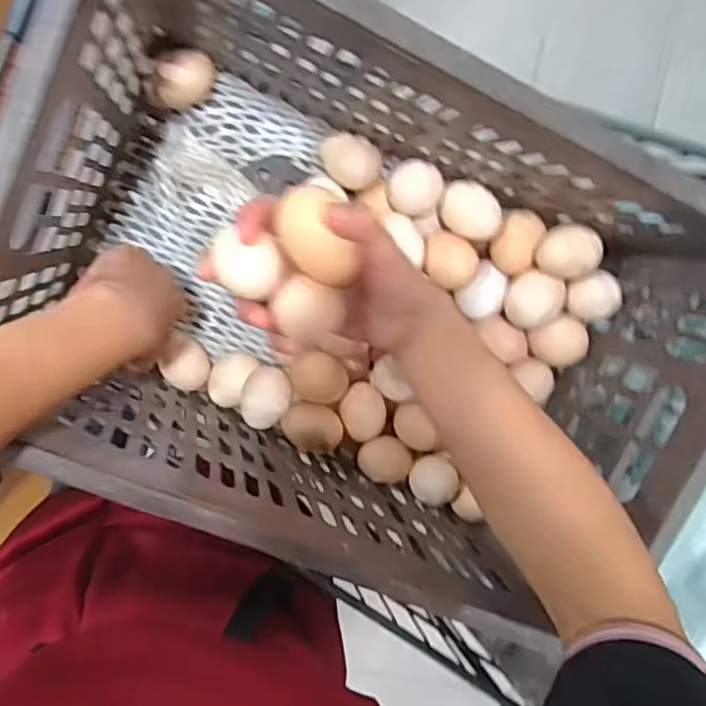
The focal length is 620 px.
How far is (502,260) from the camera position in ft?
1.80

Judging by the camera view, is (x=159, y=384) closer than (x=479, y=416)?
No

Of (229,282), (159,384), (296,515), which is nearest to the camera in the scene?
(229,282)

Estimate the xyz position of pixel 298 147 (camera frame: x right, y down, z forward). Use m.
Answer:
(-0.052, -0.182, 0.551)

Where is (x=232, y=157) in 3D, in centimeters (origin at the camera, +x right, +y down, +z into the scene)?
(-10.9, -17.2, 53.8)

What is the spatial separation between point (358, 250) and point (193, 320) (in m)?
0.27

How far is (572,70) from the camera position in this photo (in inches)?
50.46

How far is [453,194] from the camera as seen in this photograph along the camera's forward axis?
1.729ft

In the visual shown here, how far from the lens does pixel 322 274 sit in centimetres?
35.1

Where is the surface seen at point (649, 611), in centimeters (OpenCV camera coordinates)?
(15.1, 13.5, 34.5)

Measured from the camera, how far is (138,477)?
35.4 centimetres

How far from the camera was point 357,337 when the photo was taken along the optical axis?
407mm

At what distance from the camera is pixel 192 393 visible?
56.7cm

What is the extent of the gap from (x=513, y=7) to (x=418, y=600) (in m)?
1.24

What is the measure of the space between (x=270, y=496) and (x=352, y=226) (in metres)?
0.19

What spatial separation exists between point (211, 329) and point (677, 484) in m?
0.38

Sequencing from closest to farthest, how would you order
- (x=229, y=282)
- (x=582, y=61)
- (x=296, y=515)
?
1. (x=229, y=282)
2. (x=296, y=515)
3. (x=582, y=61)

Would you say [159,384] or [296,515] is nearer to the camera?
[296,515]

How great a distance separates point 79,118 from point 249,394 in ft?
0.80

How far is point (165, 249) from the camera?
1.777 ft

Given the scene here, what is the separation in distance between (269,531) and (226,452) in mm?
94

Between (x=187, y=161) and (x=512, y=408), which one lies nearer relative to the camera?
(x=512, y=408)

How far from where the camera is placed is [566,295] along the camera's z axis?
54.9 centimetres
